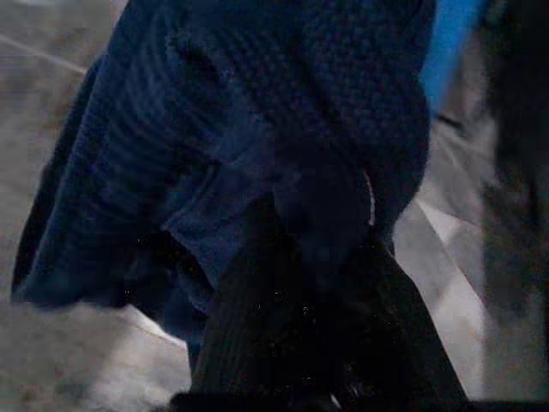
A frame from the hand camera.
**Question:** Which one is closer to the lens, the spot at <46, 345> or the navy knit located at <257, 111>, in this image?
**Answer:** the navy knit located at <257, 111>

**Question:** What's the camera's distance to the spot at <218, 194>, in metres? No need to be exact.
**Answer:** 0.09 m

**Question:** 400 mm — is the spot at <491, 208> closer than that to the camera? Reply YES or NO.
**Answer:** NO

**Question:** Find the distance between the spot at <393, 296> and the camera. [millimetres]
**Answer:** 58 mm

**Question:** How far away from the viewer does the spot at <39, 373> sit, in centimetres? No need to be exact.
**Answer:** 61 cm

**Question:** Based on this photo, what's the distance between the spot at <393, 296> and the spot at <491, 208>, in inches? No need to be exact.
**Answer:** 42 in

